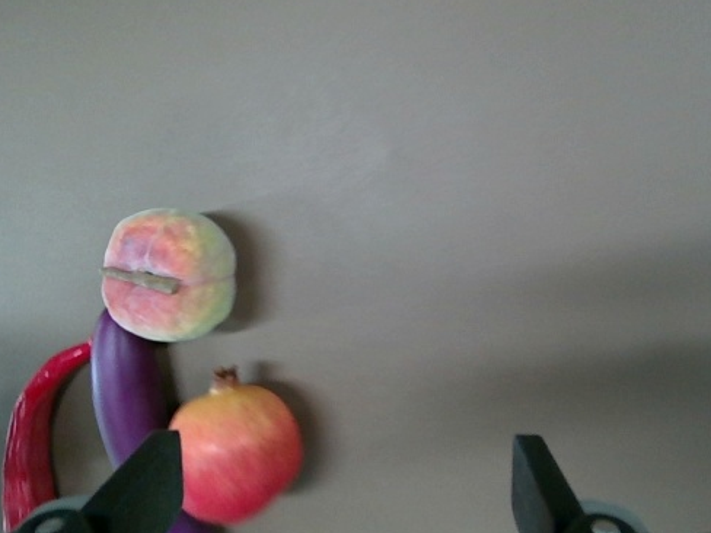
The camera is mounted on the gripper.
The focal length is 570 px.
Which of the fruit at pixel (x=171, y=261) or the red chili pepper is nearest the gripper's fingertips?
=> The fruit.
